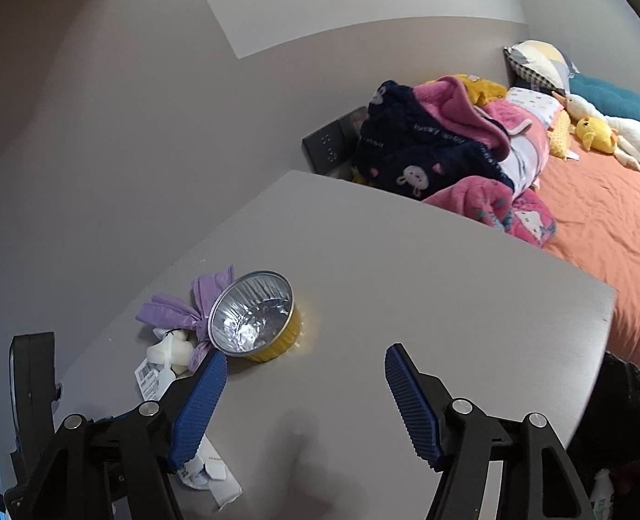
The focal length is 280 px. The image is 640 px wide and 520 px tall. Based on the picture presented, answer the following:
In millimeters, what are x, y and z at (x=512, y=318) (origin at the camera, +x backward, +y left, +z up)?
(-177, -148, -42)

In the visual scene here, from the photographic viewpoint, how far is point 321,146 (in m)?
0.493

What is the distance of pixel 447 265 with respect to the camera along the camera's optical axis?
0.233 m

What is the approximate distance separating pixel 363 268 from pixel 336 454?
0.165 meters

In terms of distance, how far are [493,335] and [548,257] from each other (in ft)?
0.335

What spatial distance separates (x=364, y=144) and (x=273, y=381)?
1.388ft

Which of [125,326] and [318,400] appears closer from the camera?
[318,400]

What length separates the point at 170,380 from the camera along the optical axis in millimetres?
202

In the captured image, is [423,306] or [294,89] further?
[294,89]

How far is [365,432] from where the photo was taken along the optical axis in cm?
16.0

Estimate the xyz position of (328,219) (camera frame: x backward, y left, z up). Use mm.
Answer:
(-338, -10, 49)

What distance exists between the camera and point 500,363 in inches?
6.22

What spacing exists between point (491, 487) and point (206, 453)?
198 millimetres

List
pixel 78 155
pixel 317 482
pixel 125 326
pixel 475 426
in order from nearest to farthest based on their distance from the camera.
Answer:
pixel 475 426 → pixel 317 482 → pixel 78 155 → pixel 125 326

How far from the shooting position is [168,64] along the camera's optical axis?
0.275 meters

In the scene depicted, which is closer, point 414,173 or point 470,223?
point 470,223

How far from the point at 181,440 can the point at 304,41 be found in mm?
542

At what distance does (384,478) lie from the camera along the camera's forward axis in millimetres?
133

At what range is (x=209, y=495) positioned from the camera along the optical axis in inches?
5.78

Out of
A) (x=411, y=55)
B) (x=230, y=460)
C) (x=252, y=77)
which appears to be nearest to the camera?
(x=230, y=460)

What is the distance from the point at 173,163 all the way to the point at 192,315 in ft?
0.744

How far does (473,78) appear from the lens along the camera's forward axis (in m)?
0.570

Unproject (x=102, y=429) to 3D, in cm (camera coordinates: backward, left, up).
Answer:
(-5.8, 7.0, -5.4)
